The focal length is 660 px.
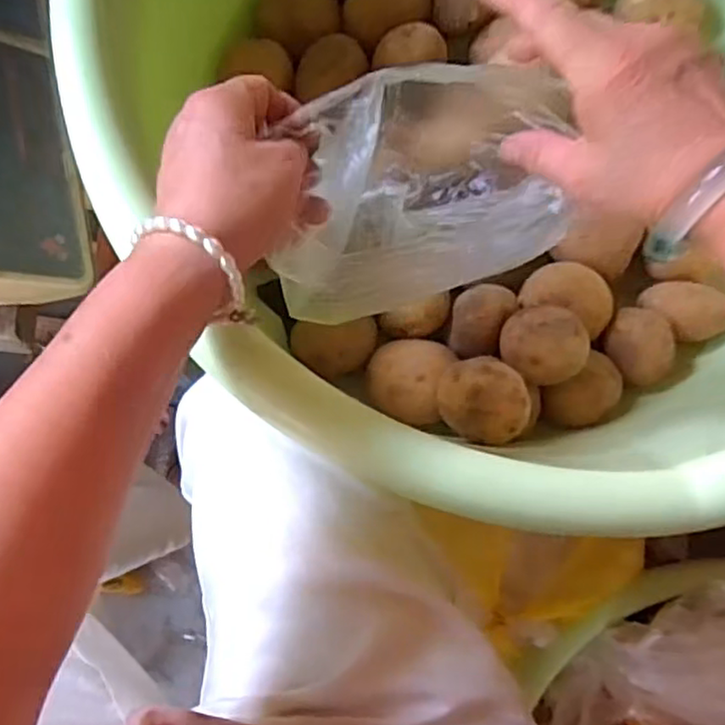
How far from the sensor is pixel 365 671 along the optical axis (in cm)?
34.1

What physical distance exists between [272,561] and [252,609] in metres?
0.03

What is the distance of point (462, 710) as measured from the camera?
341mm

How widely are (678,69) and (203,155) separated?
0.20m

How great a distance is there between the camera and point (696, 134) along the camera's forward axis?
32.0 centimetres

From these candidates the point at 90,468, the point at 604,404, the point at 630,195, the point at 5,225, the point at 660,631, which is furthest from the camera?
the point at 660,631

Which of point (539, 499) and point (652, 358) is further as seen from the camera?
point (652, 358)

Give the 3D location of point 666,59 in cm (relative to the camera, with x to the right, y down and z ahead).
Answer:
(11.9, -11.9, 32.4)

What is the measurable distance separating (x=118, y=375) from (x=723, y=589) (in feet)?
2.08

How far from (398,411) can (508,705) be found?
0.709ft

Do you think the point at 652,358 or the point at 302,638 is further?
the point at 652,358

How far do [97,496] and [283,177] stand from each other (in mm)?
154

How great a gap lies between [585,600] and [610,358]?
0.944 ft

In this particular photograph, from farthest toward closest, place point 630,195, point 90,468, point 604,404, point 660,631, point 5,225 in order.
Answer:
point 660,631 → point 604,404 → point 5,225 → point 630,195 → point 90,468

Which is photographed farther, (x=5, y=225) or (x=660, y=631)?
(x=660, y=631)

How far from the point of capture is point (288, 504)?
38.6cm

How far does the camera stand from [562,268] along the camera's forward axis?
0.55 meters

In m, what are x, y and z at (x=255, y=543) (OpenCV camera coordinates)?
(-0.068, 0.114, 0.389)

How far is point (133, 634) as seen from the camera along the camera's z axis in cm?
81.3

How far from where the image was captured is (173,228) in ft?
0.86

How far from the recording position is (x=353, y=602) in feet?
1.17

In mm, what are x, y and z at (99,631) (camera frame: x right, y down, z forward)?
(-192, 196, 430)

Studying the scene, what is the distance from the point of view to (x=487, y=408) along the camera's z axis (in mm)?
463
